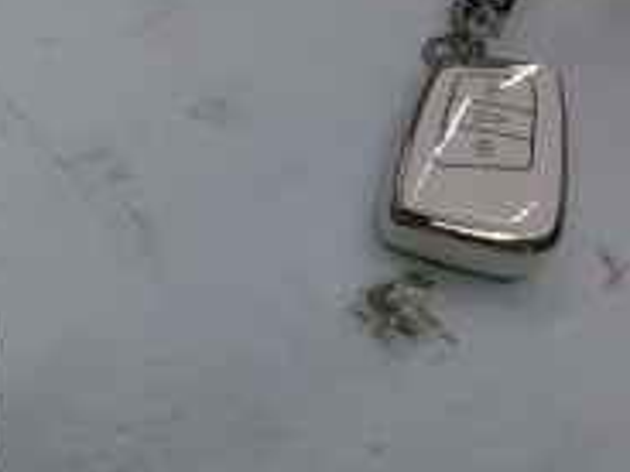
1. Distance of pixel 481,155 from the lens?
18.0 cm
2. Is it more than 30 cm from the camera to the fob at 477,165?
No
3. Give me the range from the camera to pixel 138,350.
15.5 cm
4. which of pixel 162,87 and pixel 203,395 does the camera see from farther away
Pixel 162,87
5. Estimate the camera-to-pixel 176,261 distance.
16.9 cm
